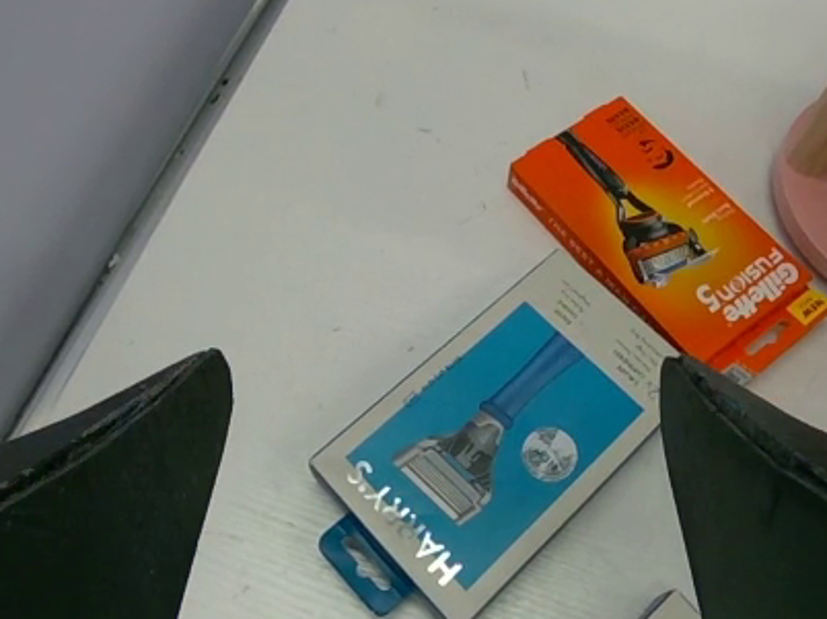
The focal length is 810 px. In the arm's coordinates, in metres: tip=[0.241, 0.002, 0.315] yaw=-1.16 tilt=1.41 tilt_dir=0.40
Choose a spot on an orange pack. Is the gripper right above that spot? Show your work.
Orange pack: at (632, 208)
Where the gripper would land: (438, 595)
Offset right in the image ≈ 0.112 m
Offset up in the image ≈ 0.230 m
Image right, in the arm's axes = (cos(yaw), sin(yaw)) = (cos(-1.16), sin(-1.16)) = (0.399, -0.917)
Image up, in the arm's axes = (-sin(yaw), cos(yaw)) = (0.917, 0.399)
Move = offset right · image right + offset up · image up = 0.112 · (0.399, -0.917) + 0.230 · (0.917, 0.399) = (0.256, -0.011) m
Goal = tip + move = (0.241, 0.002) + (0.256, -0.011) = (0.497, -0.009) m
Distance to move = √(0.256² + (-0.011)²) = 0.256 m
Lined up (within 0.02 m)? 0.256 ≥ 0.02, so no
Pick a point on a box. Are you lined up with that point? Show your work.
Box: at (472, 461)
Where the gripper would land: (438, 595)
Offset right in the image ≈ 0.015 m
Offset up in the image ≈ 0.065 m
Image right, in the arm's axes = (cos(yaw), sin(yaw)) = (cos(-1.16), sin(-1.16)) = (0.399, -0.917)
Image up, in the arm's axes = (-sin(yaw), cos(yaw)) = (0.917, 0.399)
Move = offset right · image right + offset up · image up = 0.015 · (0.399, -0.917) + 0.065 · (0.917, 0.399) = (0.066, 0.012) m
Goal = tip + move = (0.241, 0.002) + (0.066, 0.012) = (0.307, 0.014) m
Distance to move = √(0.066² + 0.012²) = 0.067 m
Lined up (within 0.02 m)? 0.067 ≥ 0.02, so no
